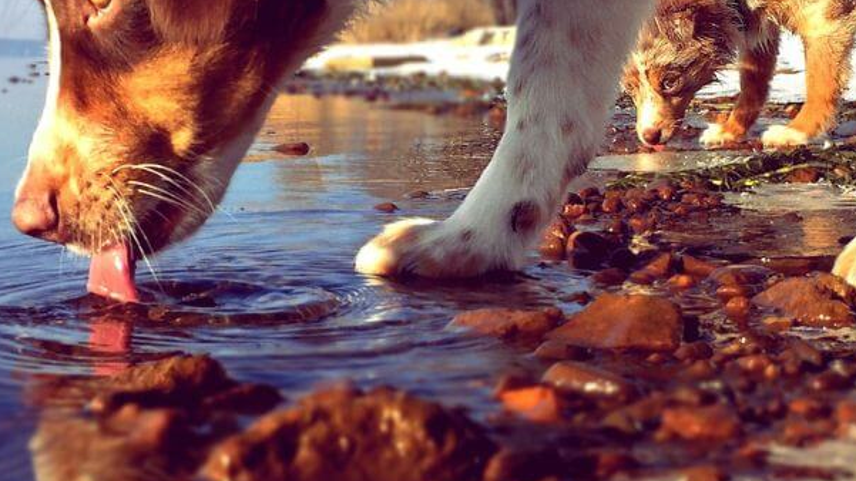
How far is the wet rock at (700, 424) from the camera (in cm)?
34.3
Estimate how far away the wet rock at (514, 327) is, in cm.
46.9
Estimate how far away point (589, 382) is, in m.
0.381
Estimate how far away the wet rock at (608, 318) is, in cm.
45.0
